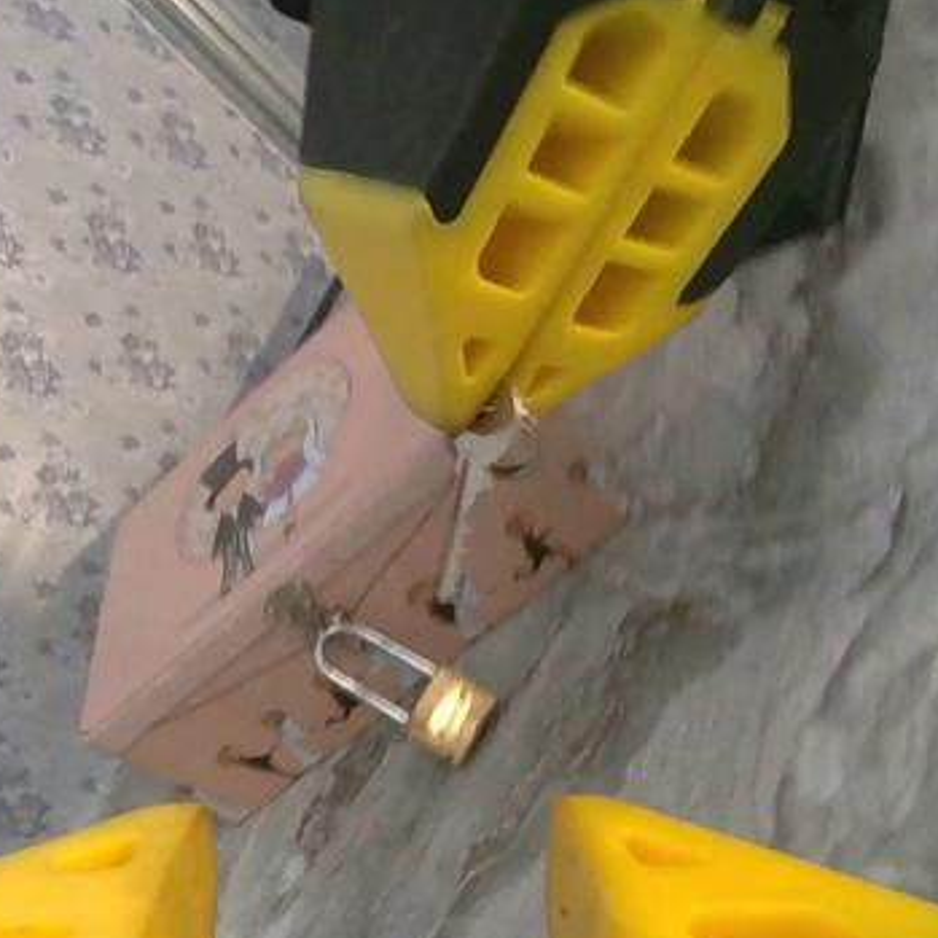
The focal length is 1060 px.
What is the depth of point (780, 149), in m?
0.131
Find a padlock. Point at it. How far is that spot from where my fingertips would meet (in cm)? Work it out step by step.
Where the fingertips would meet: at (374, 860), depth ≈ 9.3 cm
Padlock: at (450, 716), depth ≈ 39.4 cm
Forward = object depth − fingertip depth = 39.4 − 9.3 = 30.1 cm
Right of the fingertips ≈ 3.2 cm
Down from the fingertips ≈ 5.9 cm
Total distance = √(forward² + right² + down²) = √(30.1² + 3.2² + 5.9²) = 30.8 cm
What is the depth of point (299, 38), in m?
0.812
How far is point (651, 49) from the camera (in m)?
0.116
